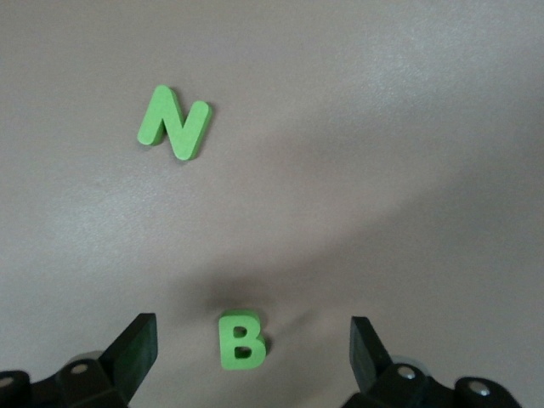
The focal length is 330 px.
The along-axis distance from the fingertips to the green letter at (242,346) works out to 0.014 m.
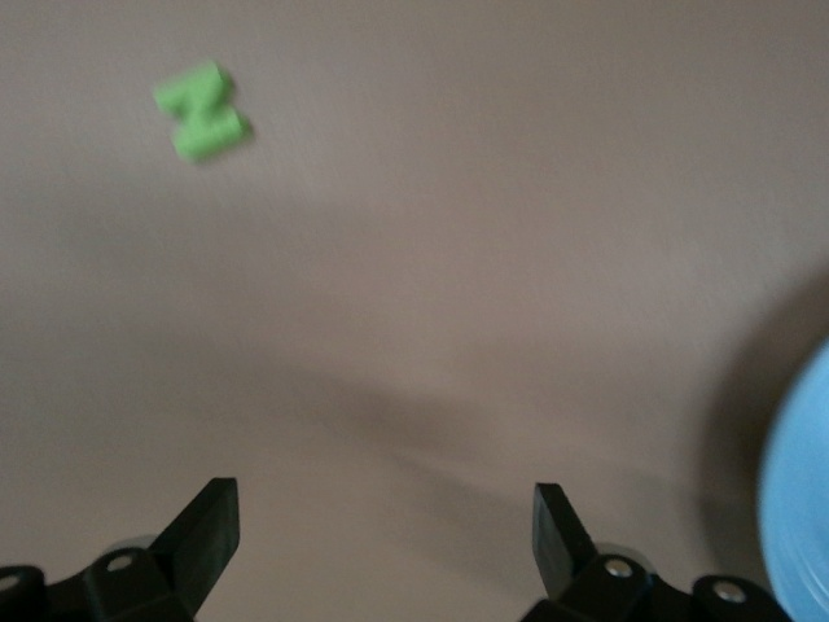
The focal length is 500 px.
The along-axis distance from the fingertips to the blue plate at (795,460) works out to 0.028 m.
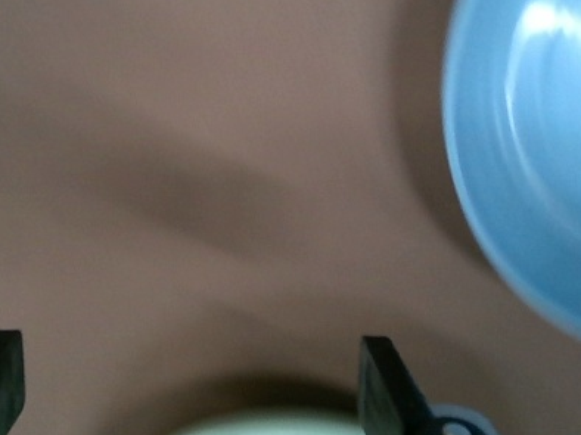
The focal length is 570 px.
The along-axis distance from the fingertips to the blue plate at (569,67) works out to 0.028 m.
